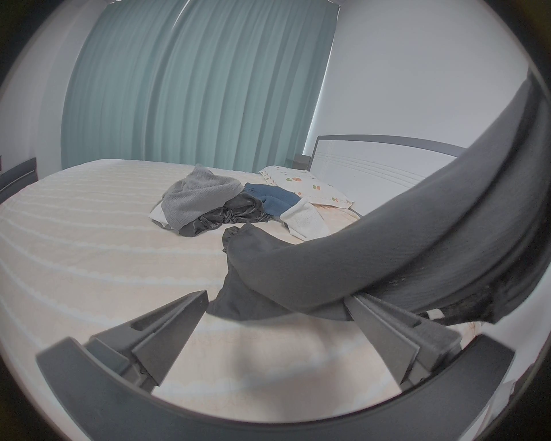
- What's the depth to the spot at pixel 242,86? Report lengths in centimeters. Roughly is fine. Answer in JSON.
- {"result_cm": 110}
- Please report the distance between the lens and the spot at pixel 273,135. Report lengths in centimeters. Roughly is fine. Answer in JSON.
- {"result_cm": 144}
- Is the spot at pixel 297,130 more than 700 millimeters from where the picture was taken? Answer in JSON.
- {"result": true}
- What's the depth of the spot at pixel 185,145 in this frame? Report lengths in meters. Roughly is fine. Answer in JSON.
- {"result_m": 1.25}
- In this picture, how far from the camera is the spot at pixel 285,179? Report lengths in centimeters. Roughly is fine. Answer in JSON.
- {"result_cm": 76}
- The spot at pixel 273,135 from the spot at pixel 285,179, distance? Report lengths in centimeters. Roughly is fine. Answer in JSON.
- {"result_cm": 96}
